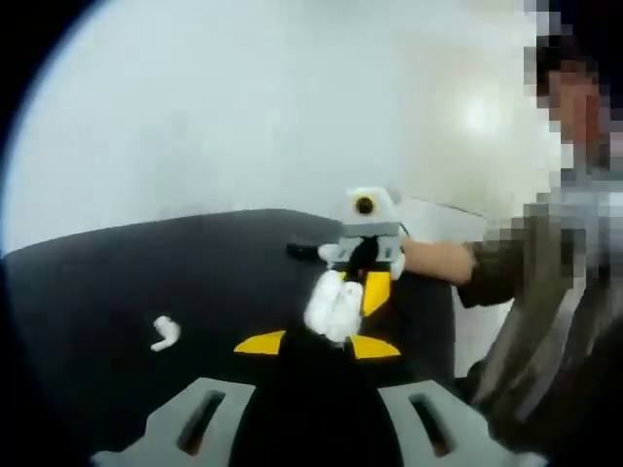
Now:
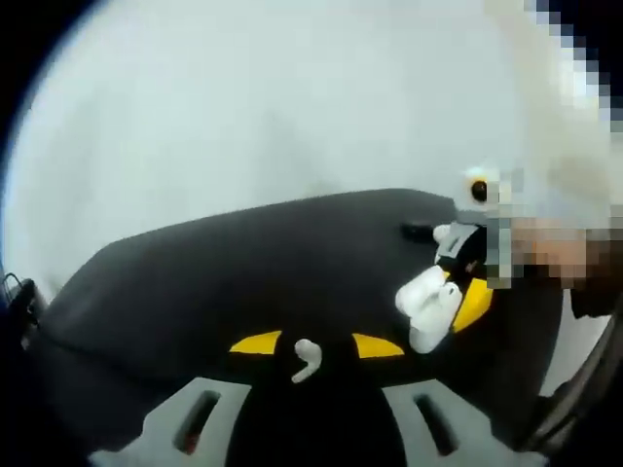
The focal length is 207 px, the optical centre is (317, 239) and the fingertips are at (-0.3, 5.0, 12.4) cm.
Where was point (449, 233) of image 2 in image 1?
[334, 249]
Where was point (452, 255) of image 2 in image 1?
[344, 260]
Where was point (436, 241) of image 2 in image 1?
[322, 259]
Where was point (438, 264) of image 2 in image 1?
[333, 269]
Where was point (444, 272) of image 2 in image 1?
[340, 274]
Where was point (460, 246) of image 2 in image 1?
[350, 254]
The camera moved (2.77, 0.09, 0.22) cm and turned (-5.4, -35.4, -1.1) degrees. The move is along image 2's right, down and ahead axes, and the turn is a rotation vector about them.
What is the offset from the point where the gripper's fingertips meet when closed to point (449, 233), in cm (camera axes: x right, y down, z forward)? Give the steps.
In image 1: (334, 249)
Lens distortion: too large to triangulate
Estimated depth: about 20.0 cm
Right of the camera: about 14.9 cm
Down from the camera: about -0.6 cm
Offset = (right, down, depth) - fingertips = (14.9, -0.6, 20.0) - (-0.3, 5.0, 12.4) = (15.2, -5.6, 7.6) cm
Would the fingertips close on that exact spot? no
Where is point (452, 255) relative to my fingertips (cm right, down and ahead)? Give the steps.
In image 1: (344, 260)
Lens distortion: too large to triangulate
Estimated depth: about 17.2 cm
Right of the camera: about 13.3 cm
Down from the camera: about 1.6 cm
Offset = (right, down, depth) - fingertips = (13.3, 1.6, 17.2) - (-0.3, 5.0, 12.4) = (13.6, -3.4, 4.8) cm
Would the fingertips close on that exact spot? no
